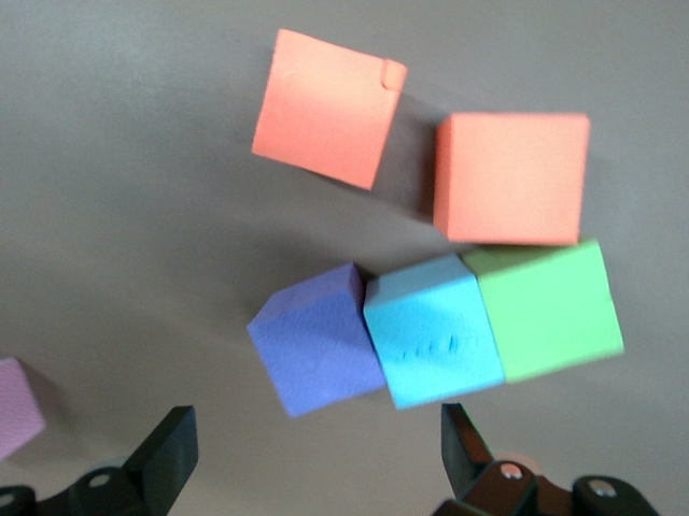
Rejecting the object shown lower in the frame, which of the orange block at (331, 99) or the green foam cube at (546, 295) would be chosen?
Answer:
The orange block.
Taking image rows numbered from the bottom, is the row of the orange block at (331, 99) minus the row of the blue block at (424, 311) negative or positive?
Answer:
Positive.
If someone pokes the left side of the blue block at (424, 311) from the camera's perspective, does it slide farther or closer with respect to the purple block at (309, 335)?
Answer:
Farther.
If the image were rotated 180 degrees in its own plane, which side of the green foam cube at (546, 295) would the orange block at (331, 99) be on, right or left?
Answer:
Right.
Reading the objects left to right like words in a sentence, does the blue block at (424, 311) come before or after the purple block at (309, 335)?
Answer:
After.
